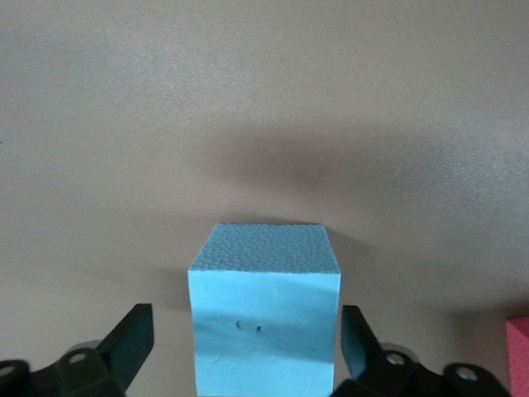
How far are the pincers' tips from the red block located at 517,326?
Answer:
approx. 0.152 m
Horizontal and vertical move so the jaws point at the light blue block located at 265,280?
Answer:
0.010 m to the right, then 0.035 m up
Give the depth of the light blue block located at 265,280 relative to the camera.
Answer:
approx. 0.125 m
